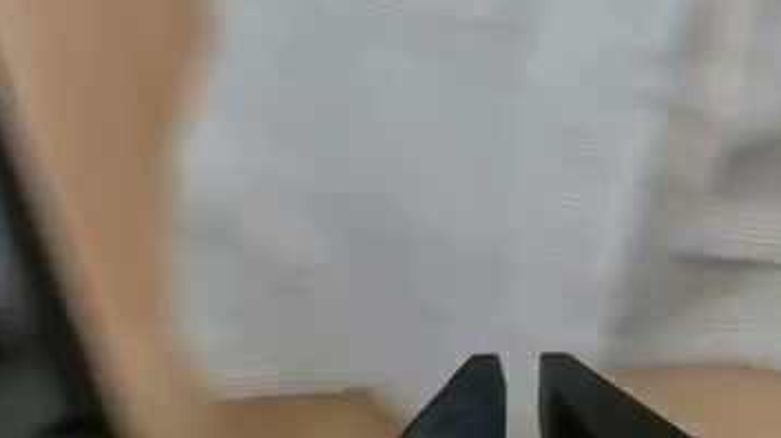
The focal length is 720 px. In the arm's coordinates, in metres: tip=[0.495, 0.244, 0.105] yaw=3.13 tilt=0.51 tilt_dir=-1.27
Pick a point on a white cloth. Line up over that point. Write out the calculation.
White cloth: pixel (664, 118)
Spot straight below the gripper: (547, 373)
Gap right in the image ≈ 0.032 m
Gap up in the image ≈ 0.066 m
Image right, in the arm's axes = (cos(yaw), sin(yaw)) = (cos(3.13), sin(3.13)) = (-1.000, 0.012)
Image up, in the arm's axes = (-sin(yaw), cos(yaw)) = (-0.012, -1.000)
Move = gap right × image right + gap up × image up = 0.032 × (-1.000, 0.012) + 0.066 × (-0.012, -1.000) = (-0.033, -0.066) m
Target = tip + move = (0.495, 0.244) + (-0.033, -0.066) = (0.462, 0.178) m
Distance to move = √((-0.033)² + (-0.066)²) = 0.074 m
Lined up before moving (within 0.02 m)? 0.074 ≥ 0.02, so no
